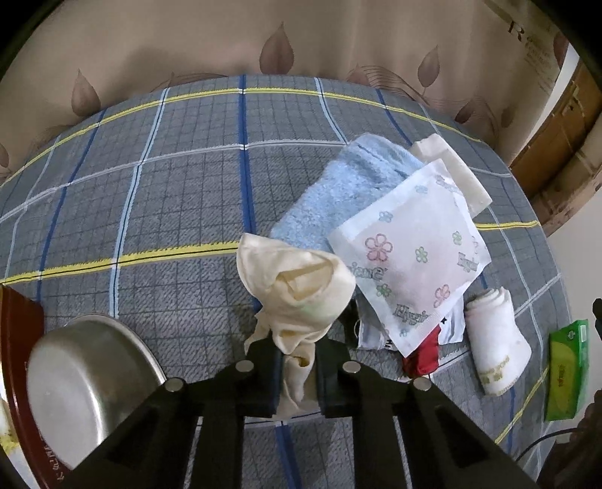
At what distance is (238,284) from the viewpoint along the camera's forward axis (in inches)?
5.44

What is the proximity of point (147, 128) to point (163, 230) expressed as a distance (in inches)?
5.97

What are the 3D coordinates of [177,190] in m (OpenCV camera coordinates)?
(-0.095, -0.055, 0.162)

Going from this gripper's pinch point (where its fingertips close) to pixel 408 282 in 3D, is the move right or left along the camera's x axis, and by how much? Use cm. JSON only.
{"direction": "right", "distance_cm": 5.7}

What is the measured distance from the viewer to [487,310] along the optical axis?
12.2 centimetres

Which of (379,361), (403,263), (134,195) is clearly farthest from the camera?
(134,195)

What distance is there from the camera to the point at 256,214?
0.162 meters

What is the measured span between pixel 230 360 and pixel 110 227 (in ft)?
0.463

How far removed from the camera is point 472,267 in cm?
11.5

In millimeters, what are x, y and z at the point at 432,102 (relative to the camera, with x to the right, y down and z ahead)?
(268, -310, 317)

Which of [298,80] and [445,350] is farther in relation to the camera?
[298,80]

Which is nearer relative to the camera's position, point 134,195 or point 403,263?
point 403,263

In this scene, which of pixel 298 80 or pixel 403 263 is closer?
pixel 403 263

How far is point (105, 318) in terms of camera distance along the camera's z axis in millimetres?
112

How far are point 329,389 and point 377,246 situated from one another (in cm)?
6.8

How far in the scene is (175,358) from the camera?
0.113 meters

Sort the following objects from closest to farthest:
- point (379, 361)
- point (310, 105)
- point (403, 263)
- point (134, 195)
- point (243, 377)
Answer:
1. point (243, 377)
2. point (403, 263)
3. point (379, 361)
4. point (134, 195)
5. point (310, 105)

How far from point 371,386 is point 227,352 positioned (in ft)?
0.276

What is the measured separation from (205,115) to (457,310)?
0.971 feet

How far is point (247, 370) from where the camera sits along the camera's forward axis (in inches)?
3.00

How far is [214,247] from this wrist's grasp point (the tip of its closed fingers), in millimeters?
71

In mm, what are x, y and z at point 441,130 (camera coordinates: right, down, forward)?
(252, -224, 296)

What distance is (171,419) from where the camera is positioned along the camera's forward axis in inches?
1.92

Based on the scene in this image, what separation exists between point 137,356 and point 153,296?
0.040 m

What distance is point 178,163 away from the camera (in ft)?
0.571

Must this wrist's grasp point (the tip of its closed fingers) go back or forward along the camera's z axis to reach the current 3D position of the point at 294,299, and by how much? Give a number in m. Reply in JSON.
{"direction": "back", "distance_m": 0.042}

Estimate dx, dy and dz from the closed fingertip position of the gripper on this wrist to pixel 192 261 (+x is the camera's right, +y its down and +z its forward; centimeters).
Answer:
(-6.8, -3.4, 0.9)
